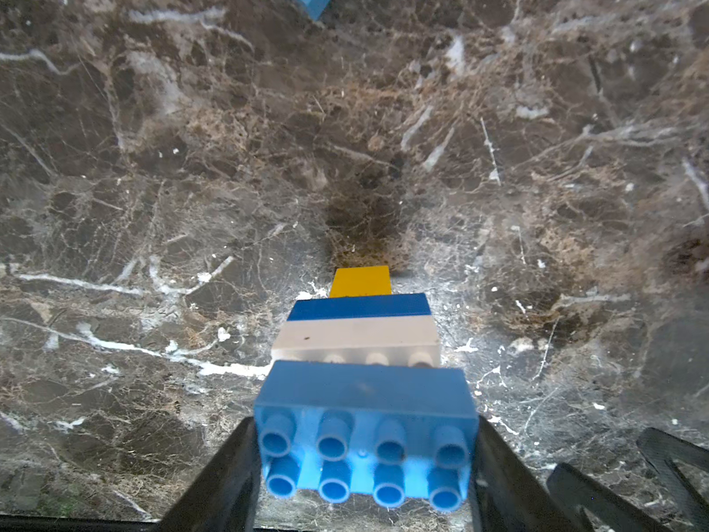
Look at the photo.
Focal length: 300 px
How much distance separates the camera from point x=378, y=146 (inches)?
Approx. 6.3 in.

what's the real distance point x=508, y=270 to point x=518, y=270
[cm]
Approx. 0.6 cm.

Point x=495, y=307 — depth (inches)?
Approx. 7.3 in.

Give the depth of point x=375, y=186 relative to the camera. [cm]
Approx. 16.7 cm.

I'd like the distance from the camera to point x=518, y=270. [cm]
Approx. 17.7 cm.

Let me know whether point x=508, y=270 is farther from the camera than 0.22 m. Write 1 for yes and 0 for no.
0

